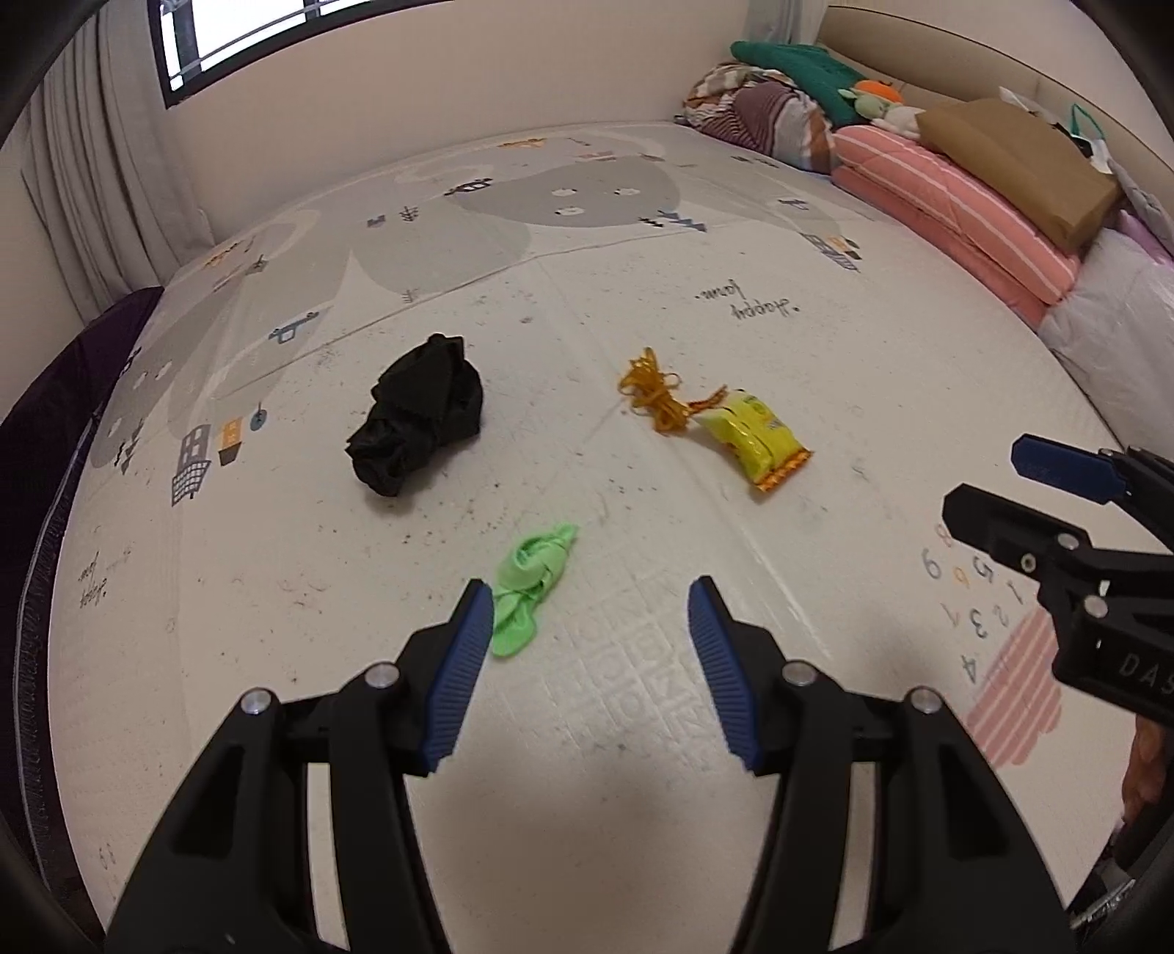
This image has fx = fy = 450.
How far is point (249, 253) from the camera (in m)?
0.633
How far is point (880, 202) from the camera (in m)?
0.670
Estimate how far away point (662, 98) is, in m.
1.008
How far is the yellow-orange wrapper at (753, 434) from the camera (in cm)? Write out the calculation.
True size ≈ 7.1 cm
Edges: (723, 400), (789, 476)
Apparent size = √((789 - 723)² + (476 - 400)²) = 101 px
Depth = focal length × true size / apparent size = 450 × 7.1 / 101 = 31.6 cm
